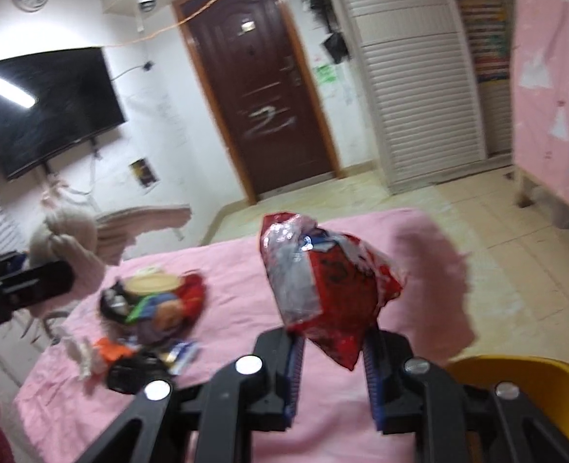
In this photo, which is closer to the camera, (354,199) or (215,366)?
(215,366)

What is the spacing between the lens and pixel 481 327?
88.6 cm

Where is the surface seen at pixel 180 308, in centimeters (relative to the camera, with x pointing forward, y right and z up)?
(30.3, -11.4, -8.0)

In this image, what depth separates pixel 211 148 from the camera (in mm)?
2547

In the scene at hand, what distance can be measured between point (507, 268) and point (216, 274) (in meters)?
1.245

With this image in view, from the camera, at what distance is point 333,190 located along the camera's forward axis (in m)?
2.408

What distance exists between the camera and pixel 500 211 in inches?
53.64

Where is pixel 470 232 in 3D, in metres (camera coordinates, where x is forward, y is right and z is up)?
(1.335, 0.954, -0.003)

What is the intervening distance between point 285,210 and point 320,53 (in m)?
1.304

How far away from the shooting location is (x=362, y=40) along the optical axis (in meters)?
1.486

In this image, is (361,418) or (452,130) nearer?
(361,418)

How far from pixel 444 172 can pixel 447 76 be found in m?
0.666

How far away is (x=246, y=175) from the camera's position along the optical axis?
267.0 centimetres

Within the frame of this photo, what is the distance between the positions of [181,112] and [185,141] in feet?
0.876

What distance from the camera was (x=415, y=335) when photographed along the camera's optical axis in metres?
0.200

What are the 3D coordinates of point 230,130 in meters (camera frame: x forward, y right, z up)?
(2.500, -0.488, 0.874)

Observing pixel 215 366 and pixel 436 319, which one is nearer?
pixel 215 366

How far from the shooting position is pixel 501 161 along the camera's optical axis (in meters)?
1.707

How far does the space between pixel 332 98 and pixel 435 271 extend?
2.252 metres

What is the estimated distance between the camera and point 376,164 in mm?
2201

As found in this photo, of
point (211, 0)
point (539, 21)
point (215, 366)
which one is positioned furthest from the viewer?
point (211, 0)

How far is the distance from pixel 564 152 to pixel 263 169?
2291 mm

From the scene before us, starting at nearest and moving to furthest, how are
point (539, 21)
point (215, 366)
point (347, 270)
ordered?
point (347, 270) → point (215, 366) → point (539, 21)
